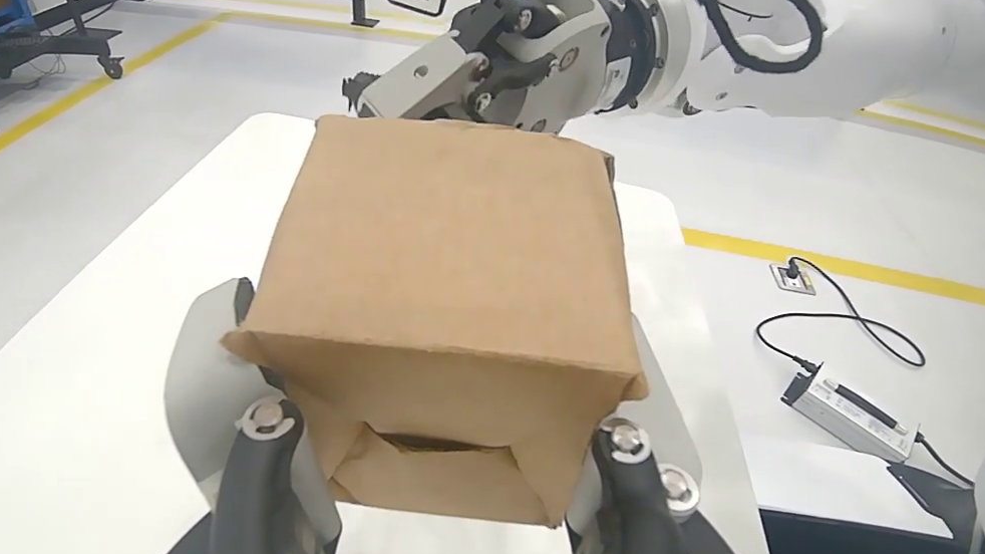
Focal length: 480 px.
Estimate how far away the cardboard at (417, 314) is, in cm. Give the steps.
True size ≈ 7.3 cm
Edge pixels: (255, 296), (633, 338)
Apparent size = √((633 − 255)² + (338 − 296)²) = 380 px
Distance from the camera = focal length × true size / apparent size = 480 × 7.3 / 380 = 9.2 cm
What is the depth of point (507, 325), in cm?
8.8
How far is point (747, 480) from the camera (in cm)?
36.3
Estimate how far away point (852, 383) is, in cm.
124.4
